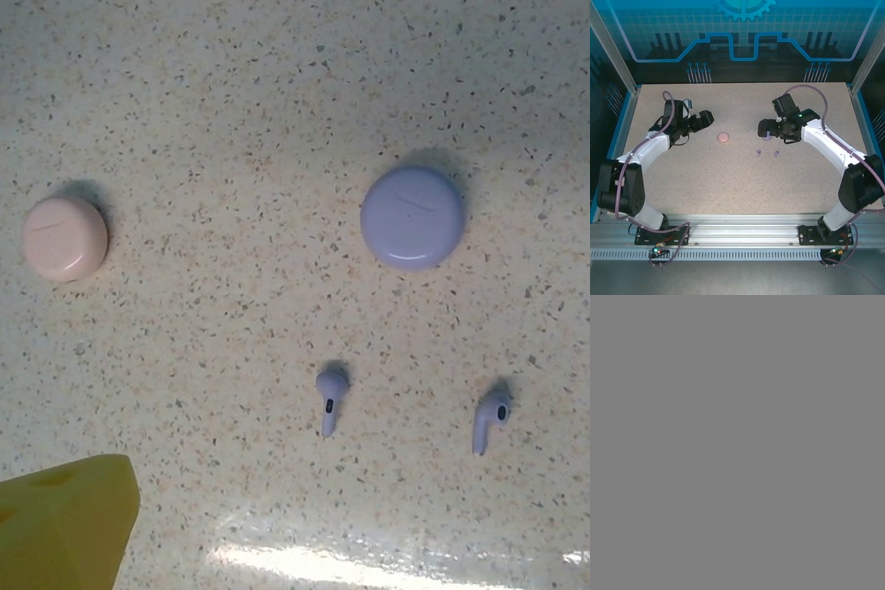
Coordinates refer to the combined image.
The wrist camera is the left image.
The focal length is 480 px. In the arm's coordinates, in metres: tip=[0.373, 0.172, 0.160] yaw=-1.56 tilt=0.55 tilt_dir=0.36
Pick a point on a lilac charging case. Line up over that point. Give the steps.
Lilac charging case: pixel (413, 218)
Where the gripper would land: (435, 386)
Error right in the image ≈ -0.006 m
Error up in the image ≈ 0.079 m
Image right, in the arm's axes = (cos(yaw), sin(yaw)) = (cos(-1.56), sin(-1.56)) = (0.011, -1.000)
Image up, in the arm's axes = (-sin(yaw), cos(yaw)) = (1.000, 0.011)
Move = error right * image right + error up * image up = -0.006 * (0.011, -1.000) + 0.079 * (1.000, 0.011) = (0.079, 0.007) m
Goal = tip + move = (0.373, 0.172) + (0.079, 0.007) = (0.452, 0.179) m
Length of the move = sqrt(0.079^2 + 0.007^2) = 0.079 m
Lined up before moving (within 0.02 m)? 0.079 >= 0.02, so no
